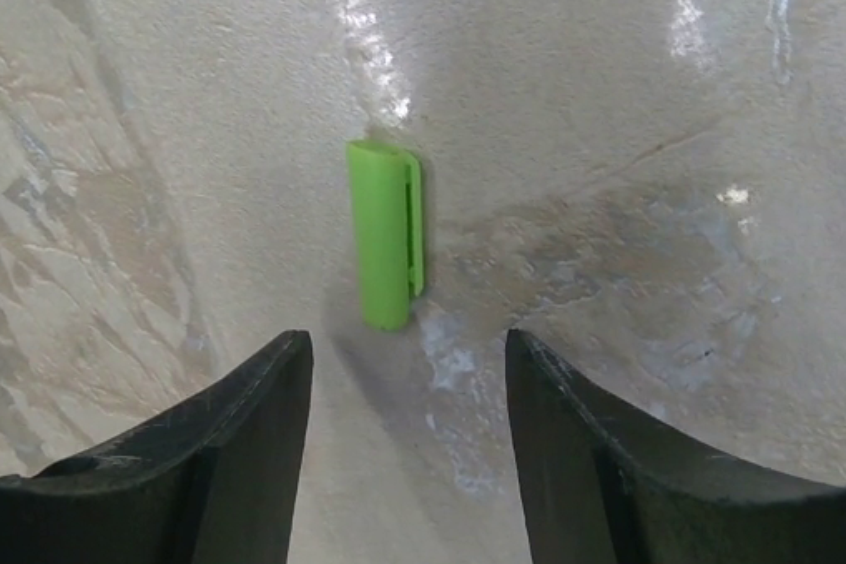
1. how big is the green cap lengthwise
43 millimeters
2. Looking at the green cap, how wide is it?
15 millimeters
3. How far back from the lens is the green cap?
142 millimeters
